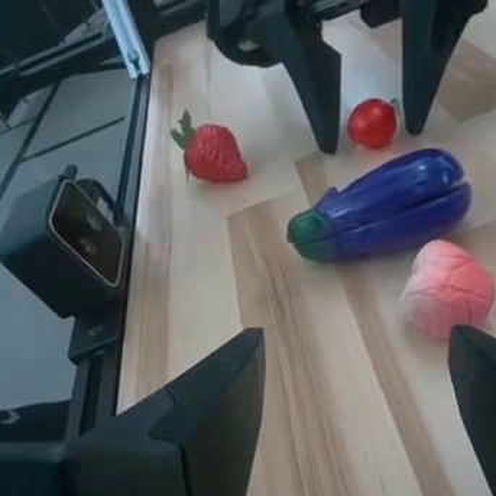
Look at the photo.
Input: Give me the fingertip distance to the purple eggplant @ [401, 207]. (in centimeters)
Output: Looks like 8.1 cm.
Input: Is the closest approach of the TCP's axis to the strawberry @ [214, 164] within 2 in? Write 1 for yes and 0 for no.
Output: 0
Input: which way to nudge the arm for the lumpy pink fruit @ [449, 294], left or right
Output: Going by the photo, right.
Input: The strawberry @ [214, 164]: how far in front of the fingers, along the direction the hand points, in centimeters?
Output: Still 16.6 cm.
